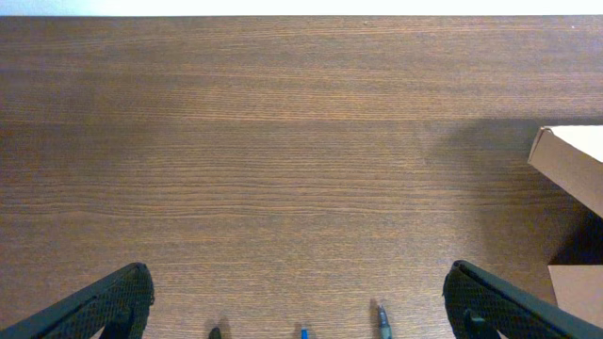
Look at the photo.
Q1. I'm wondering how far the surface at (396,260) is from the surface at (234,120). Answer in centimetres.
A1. It's about 22.5 cm.

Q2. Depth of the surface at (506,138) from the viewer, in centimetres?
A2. The camera is 34.0 cm from the surface at (506,138).

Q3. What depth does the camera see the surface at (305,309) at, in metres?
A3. Depth: 0.282 m.

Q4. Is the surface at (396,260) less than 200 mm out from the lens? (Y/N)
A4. N

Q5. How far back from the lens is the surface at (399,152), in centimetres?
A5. The surface at (399,152) sits about 33.2 cm away.

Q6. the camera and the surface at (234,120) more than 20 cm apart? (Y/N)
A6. Y

